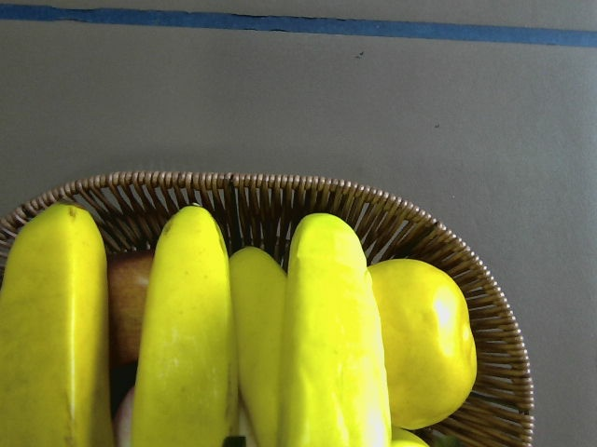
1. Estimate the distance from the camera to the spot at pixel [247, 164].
Roughly 10.5 in.
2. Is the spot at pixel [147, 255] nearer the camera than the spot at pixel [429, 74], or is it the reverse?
The nearer one is the spot at pixel [147, 255].
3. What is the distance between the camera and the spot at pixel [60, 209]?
I'd estimate 7.6 in.
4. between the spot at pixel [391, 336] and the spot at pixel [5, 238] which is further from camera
The spot at pixel [5, 238] is the farther one.
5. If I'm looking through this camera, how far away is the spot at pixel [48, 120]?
Maybe 10.7 in.
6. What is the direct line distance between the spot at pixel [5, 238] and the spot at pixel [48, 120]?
It comes to 3.4 in.
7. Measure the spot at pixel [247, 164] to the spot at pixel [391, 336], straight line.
About 5.4 in, straight-line.
